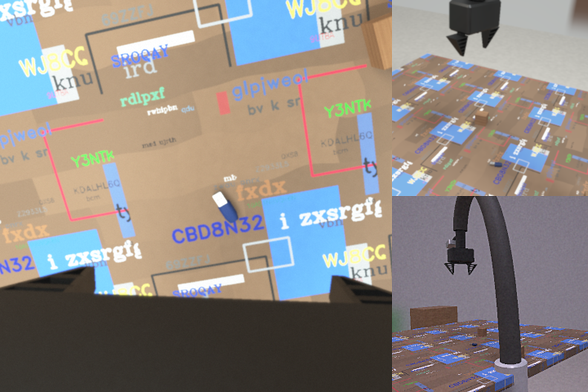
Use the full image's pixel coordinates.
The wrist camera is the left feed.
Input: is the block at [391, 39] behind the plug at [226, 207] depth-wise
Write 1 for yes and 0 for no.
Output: 0
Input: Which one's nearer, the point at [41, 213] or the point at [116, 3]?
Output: point at [116, 3]
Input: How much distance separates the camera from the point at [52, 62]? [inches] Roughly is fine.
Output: 16
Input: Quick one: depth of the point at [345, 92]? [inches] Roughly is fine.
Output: 16
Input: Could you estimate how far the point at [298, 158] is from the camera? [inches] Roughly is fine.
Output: 16
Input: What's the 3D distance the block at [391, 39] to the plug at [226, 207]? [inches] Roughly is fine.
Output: 7
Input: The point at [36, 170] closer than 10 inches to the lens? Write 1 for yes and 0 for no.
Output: 0
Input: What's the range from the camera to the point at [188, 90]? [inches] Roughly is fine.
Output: 16
